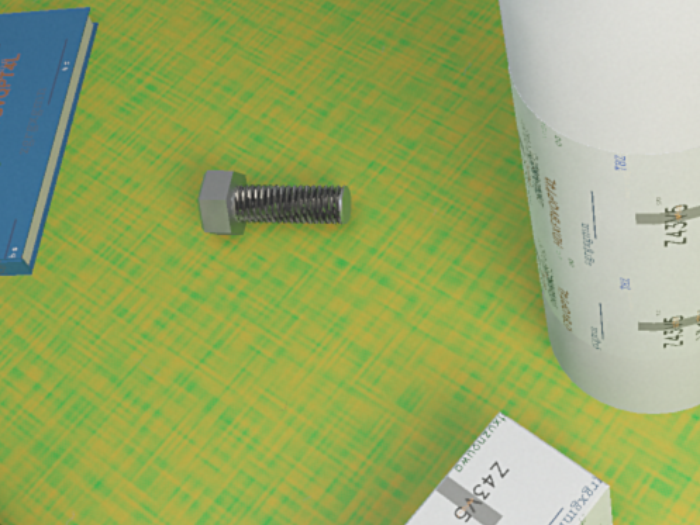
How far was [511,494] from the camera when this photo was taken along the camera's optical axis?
1.255 ft

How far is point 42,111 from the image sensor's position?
21.81 inches

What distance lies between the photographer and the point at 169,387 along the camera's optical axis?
0.475m

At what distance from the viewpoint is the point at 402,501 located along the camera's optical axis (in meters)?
0.430

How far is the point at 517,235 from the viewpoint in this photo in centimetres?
48.0

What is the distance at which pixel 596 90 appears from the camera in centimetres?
29.0

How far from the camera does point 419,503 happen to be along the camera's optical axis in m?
0.428

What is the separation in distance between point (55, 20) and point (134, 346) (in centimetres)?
18.3

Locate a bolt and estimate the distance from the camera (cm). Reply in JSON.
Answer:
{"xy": [266, 203], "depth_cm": 49.2}

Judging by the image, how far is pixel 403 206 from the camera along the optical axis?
19.65 inches

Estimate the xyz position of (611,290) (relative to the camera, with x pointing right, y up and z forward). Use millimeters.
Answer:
(79, -8, 365)

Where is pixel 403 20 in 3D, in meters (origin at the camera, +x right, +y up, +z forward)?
(0.024, 0.110, 0.556)
